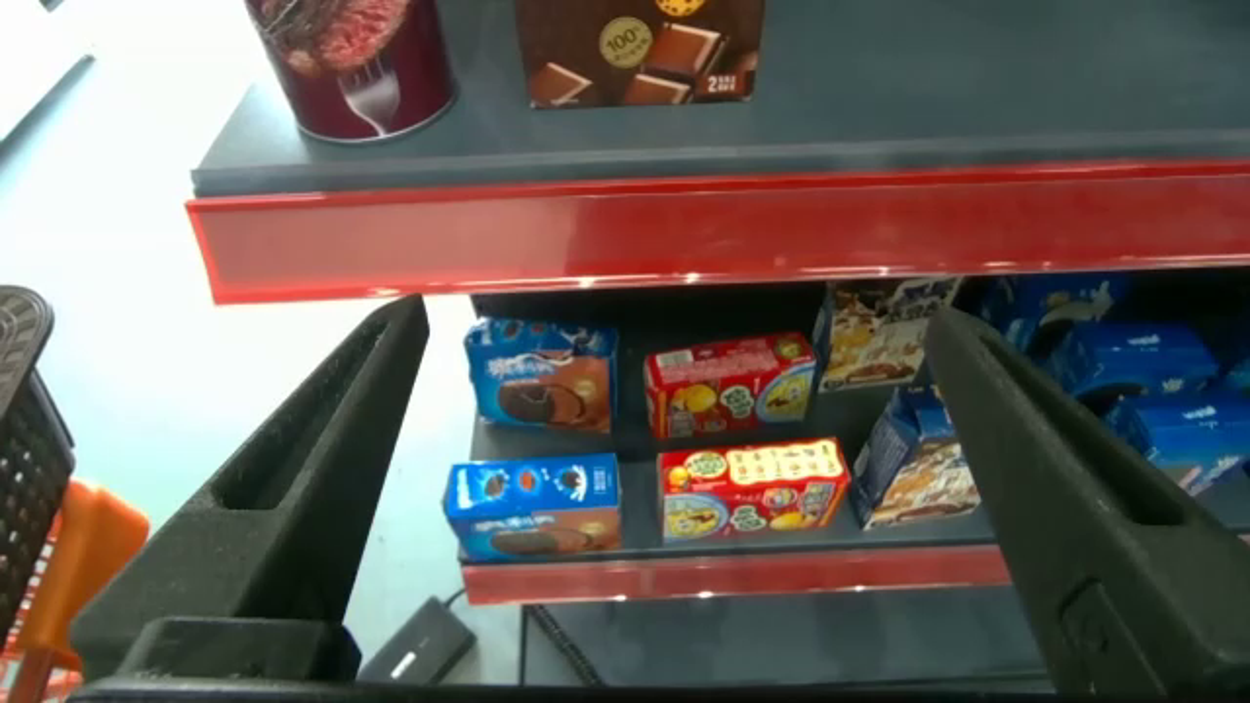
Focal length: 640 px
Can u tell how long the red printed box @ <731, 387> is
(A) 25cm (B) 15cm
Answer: B
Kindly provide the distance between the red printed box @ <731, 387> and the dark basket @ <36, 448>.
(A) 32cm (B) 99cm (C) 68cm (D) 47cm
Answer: D
